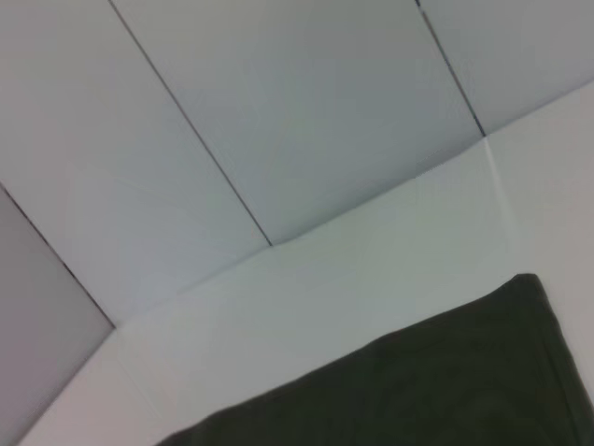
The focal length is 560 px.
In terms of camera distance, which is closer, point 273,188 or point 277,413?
point 277,413

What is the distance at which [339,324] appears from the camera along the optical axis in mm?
612

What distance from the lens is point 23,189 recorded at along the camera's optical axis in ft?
3.605

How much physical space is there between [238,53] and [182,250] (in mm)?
391

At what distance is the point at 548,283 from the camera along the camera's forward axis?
1.512 ft

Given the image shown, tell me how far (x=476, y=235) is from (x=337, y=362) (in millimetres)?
209

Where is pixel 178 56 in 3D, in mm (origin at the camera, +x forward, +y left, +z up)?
(917, 190, 267)

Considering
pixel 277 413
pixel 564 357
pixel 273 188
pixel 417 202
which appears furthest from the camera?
pixel 273 188

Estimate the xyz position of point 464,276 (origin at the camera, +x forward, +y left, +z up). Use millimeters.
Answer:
(549, -163, -52)

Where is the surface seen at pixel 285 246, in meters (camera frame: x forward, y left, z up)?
(0.998, 0.021, -0.041)

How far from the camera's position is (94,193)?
1068 millimetres

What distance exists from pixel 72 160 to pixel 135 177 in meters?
0.123

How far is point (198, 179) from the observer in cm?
100.8

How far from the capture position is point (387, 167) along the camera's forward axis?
92.8 centimetres

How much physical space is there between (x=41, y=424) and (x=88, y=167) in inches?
17.61

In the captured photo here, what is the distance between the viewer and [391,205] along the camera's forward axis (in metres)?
0.869

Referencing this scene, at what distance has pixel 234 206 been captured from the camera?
101.7 centimetres

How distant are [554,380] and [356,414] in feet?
0.513

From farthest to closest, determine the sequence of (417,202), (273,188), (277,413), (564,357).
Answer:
(273,188) → (417,202) → (277,413) → (564,357)

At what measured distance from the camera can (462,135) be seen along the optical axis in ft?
2.901

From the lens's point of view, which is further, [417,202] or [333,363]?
[417,202]

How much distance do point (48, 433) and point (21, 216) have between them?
17.27 inches
